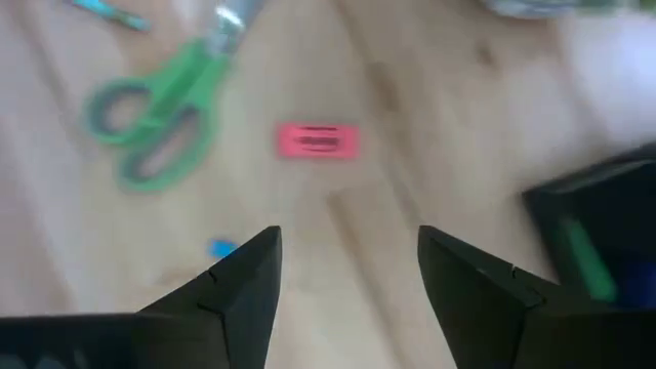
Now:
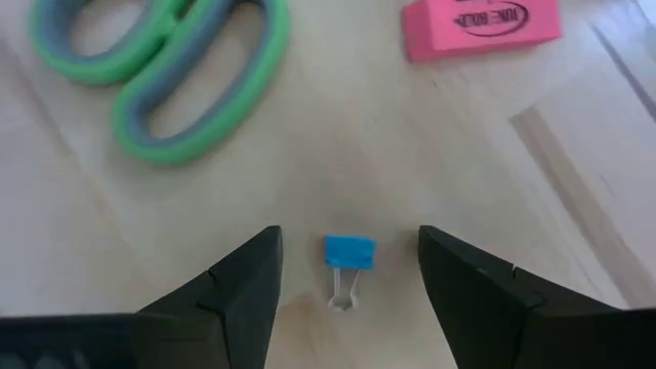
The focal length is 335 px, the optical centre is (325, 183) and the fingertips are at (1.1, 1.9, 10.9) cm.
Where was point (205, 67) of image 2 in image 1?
[169, 141]
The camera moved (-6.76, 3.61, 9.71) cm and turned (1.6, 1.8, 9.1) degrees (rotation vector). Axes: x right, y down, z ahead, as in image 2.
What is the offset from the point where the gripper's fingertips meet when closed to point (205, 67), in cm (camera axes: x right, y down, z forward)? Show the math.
Same point in image 1: (169, 141)
Lens distortion: small
With the camera's turn undone = (169, 141) rotated by (-1.6, -1.8, -9.1) degrees = (152, 176)
Disparity in y = 176 − 67 = 109 px
Pixels from centre = 176 − 183 = -7 px
Depth = (focal length × move down − pixels from centre × move ahead) ÷ disparity = (335 × 3.61 − (-7) × 9.71) ÷ 109 = (1209.35 − (-67.97)) ÷ 109 = 1277.32 ÷ 109 = 11.7 cm
Right of the camera = (x − centre x) × depth ÷ focal length = (205 − 325) × 11.7 ÷ 335 = -4.2 cm
Down from the camera = (y − centre y) × depth ÷ focal length = (67 − 183) × 11.7 ÷ 335 = -4.1 cm
Offset = (right, down, depth) − fingertips = (-4.2, -4.1, 11.7) − (1.1, 1.9, 10.9) = (-5.3, -6.0, 0.8) cm
Would closing now pinch that exact spot? no
